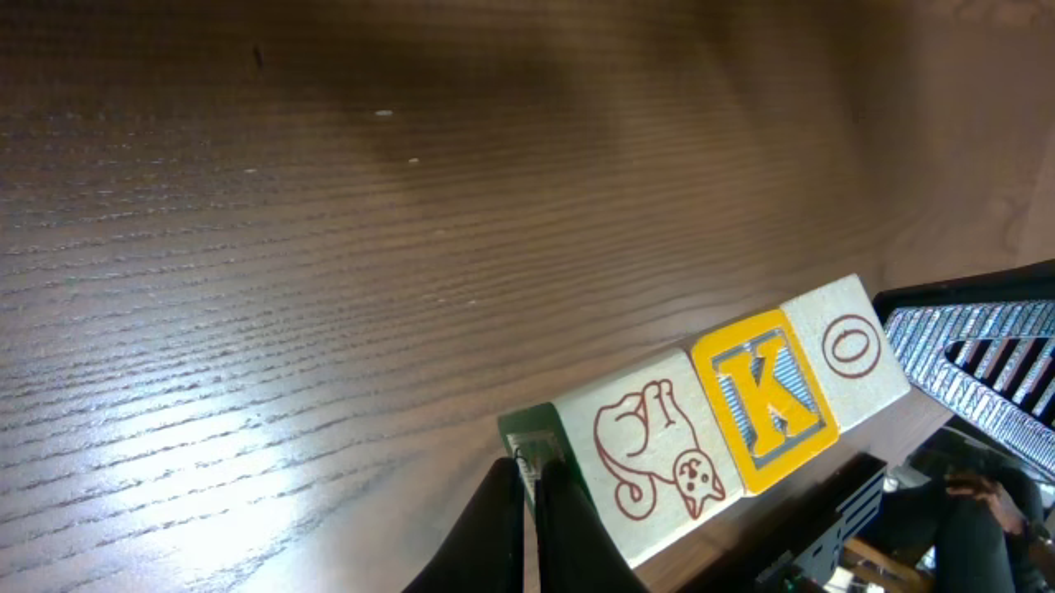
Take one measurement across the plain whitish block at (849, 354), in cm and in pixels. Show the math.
True size ≈ 2.8 cm
Opposite edges: (818, 289), (876, 411)
Size in the image = √((876 - 818)² + (411 - 289)²) = 135 px
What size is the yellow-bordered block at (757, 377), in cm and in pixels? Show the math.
True size ≈ 3.0 cm
Opposite edges: (734, 322), (795, 467)
Size in the image = √((795 - 734)² + (467 - 322)²) = 157 px
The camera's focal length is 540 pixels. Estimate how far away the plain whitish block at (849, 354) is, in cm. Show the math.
Depth = focal length × true size / size in the image = 540 × 2.8 / 135 = 11.2 cm
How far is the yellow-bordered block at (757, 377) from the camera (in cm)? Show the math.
Depth = focal length × true size / size in the image = 540 × 3.0 / 157 = 10.3 cm
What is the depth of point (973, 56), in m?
0.432
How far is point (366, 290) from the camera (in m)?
0.179
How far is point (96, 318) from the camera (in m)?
0.138
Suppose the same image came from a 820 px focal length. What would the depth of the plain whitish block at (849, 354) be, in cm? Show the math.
Depth = focal length × true size / size in the image = 820 × 2.8 / 135 = 17.0 cm
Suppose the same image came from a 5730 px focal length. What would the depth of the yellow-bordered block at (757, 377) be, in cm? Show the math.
Depth = focal length × true size / size in the image = 5730 × 3.0 / 157 = 109.5 cm
